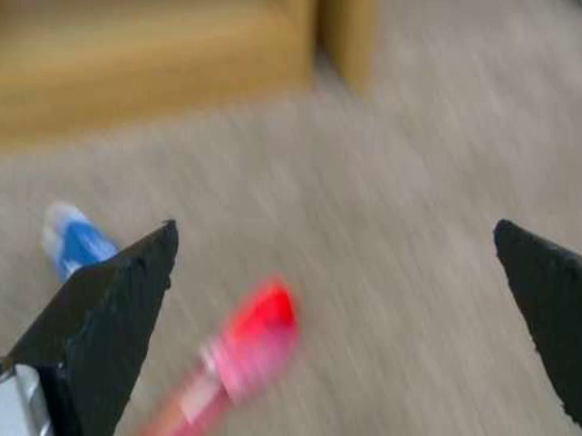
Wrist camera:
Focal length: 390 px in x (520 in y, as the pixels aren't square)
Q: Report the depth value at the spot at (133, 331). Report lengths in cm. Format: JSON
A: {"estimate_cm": 9.5}
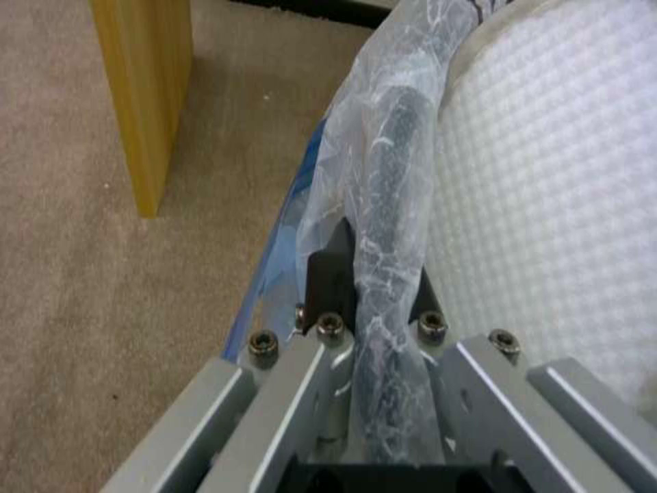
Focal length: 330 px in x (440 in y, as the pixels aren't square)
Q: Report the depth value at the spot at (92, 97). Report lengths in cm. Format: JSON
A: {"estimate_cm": 61.2}
